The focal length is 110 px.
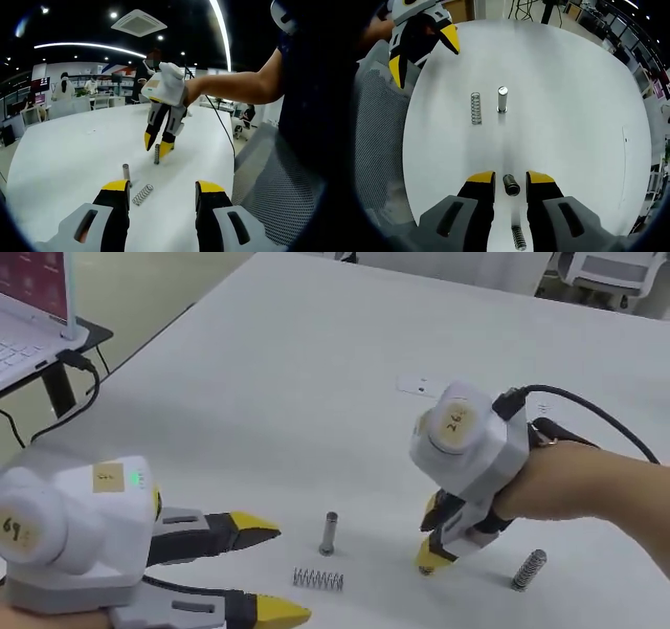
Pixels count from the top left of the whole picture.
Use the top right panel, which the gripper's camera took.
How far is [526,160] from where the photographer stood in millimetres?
162

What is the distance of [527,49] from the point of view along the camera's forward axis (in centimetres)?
23.3

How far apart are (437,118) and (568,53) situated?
38.4 cm

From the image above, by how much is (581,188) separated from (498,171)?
0.16 m

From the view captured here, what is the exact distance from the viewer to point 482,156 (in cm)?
15.9

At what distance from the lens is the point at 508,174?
15.4 cm

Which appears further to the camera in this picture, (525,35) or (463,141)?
(525,35)

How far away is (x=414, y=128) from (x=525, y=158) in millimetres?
212

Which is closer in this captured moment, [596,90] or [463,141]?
[463,141]

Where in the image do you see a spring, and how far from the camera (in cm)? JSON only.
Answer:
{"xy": [511, 184], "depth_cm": 10.1}

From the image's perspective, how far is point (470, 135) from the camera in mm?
166

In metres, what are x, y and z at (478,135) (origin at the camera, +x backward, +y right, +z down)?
(-0.168, -0.043, 0.016)

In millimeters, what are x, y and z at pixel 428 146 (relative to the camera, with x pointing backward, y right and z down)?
(-155, -135, 37)

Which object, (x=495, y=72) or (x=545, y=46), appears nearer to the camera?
(x=495, y=72)

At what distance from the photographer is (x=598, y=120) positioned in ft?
0.64

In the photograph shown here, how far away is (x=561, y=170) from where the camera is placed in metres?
0.16

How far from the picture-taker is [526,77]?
0.20 meters

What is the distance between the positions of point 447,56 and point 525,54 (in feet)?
0.65
